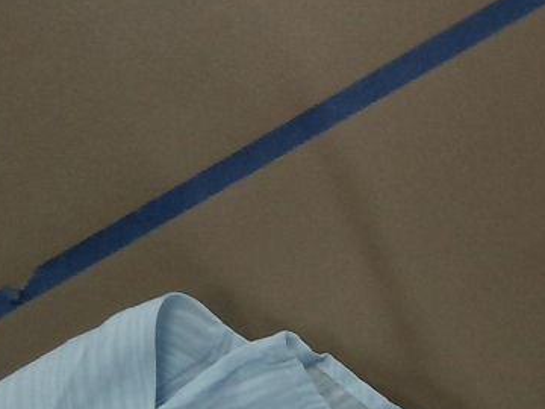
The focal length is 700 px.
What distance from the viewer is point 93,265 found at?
259mm

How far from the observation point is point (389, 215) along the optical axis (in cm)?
25.8

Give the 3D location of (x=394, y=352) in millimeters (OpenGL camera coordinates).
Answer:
(44, -54, -256)

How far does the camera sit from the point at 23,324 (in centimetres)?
25.9

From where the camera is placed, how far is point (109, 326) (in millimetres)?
256

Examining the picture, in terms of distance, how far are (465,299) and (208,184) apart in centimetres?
10.2

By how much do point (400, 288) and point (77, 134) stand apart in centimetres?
13.2

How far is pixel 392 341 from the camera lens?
256 millimetres

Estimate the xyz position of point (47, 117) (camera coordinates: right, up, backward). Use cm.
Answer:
(-8.4, 3.3, -25.8)

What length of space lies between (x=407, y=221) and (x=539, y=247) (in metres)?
0.047

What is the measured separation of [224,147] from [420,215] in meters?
0.075

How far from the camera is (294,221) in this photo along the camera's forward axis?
0.258m

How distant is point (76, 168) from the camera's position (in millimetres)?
259

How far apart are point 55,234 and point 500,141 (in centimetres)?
16.7

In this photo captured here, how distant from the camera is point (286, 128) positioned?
0.258m

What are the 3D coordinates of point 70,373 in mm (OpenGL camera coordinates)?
(-76, -63, -256)

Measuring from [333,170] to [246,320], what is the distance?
0.064 m

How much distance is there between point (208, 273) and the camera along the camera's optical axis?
25.8cm
